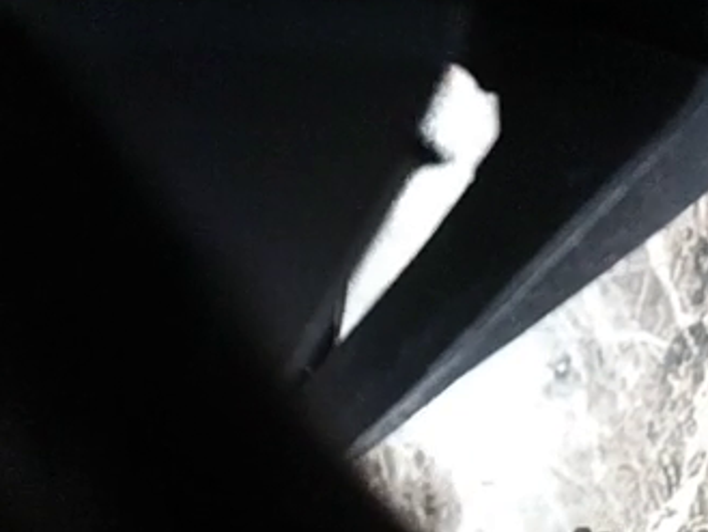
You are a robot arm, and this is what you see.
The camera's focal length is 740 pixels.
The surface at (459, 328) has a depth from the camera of 6.2 cm.
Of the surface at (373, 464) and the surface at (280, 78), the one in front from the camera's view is the surface at (280, 78).
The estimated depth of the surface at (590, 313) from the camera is 12.1 cm.
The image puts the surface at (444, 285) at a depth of 6.2 cm.
